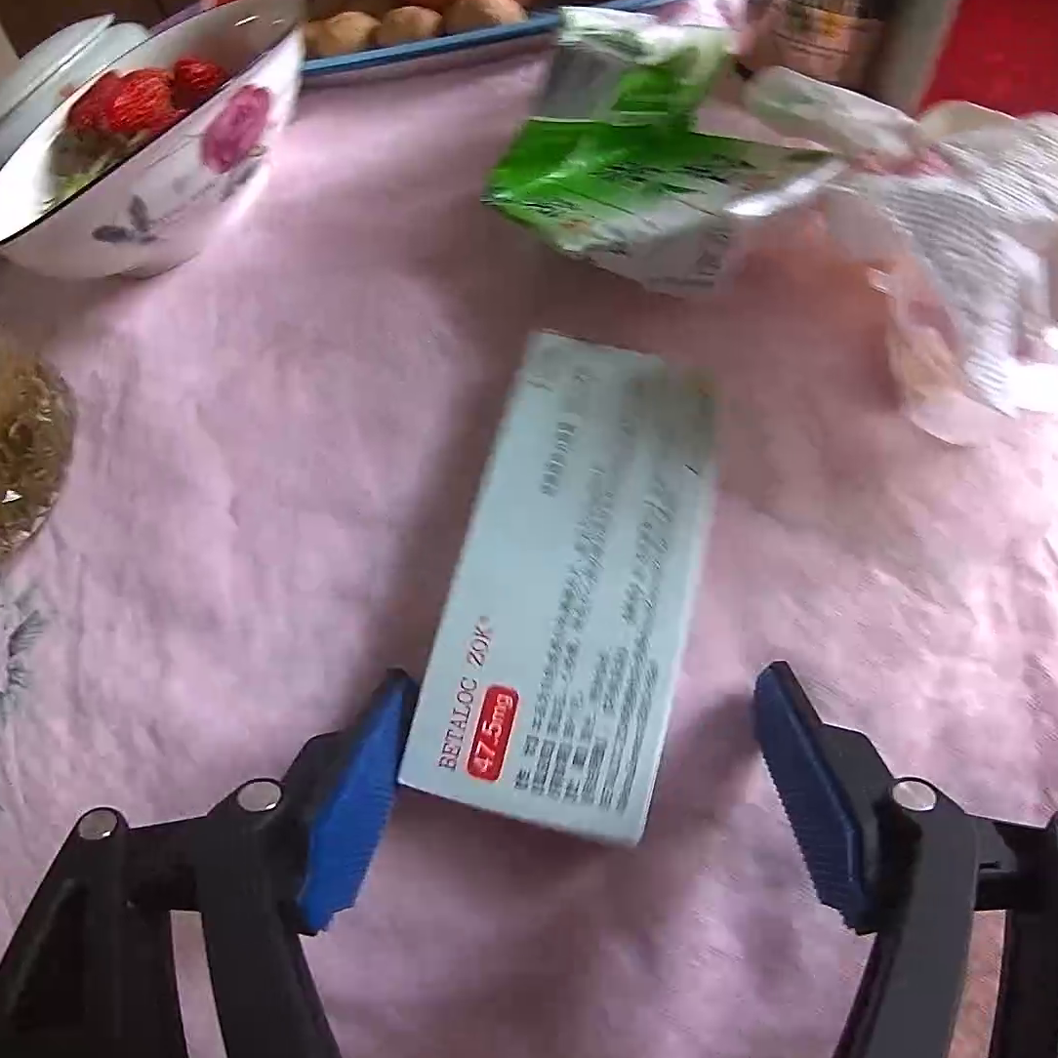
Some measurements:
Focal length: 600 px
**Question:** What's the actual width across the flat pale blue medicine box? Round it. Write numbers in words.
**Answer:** five centimetres

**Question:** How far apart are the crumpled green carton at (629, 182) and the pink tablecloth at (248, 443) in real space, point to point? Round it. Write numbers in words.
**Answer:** thirteen centimetres

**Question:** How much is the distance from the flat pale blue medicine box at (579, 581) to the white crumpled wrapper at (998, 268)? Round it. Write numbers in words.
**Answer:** eleven centimetres

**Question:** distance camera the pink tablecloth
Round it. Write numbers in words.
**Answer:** fourteen centimetres

